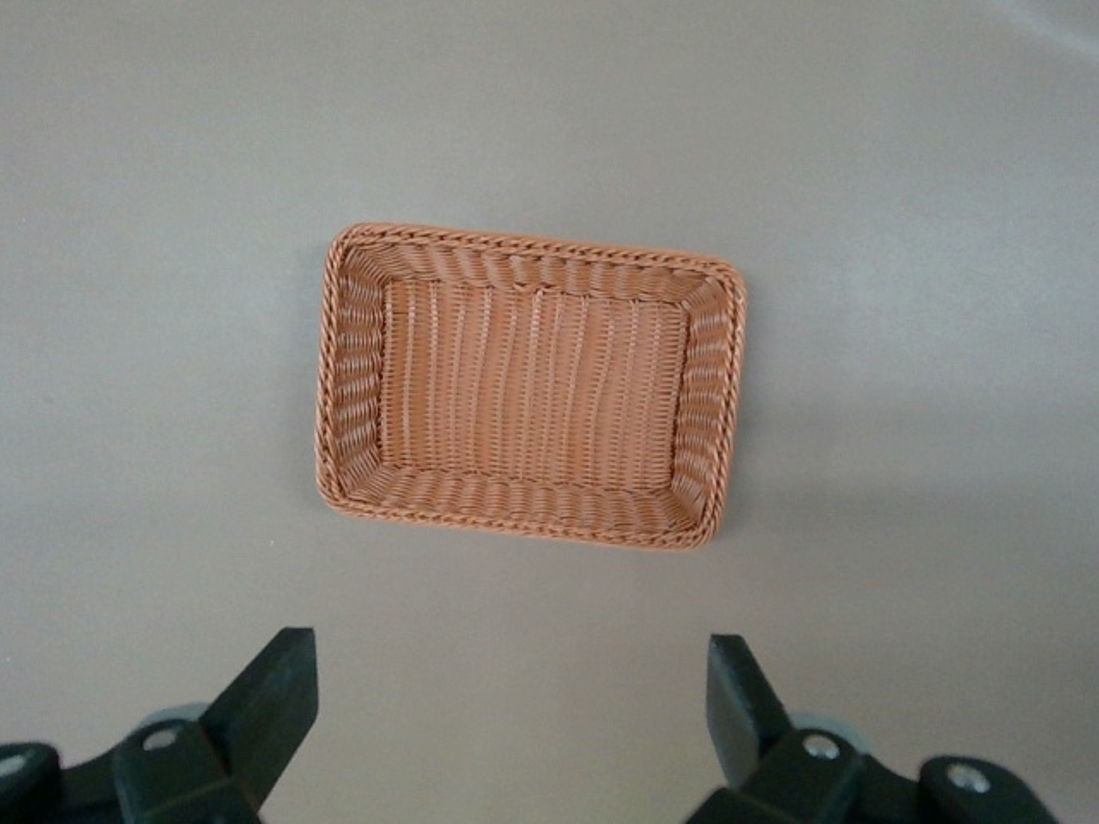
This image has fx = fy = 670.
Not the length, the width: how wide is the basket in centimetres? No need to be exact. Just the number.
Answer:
24
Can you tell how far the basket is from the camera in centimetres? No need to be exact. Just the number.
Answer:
61
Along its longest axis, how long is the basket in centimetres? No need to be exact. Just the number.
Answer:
35
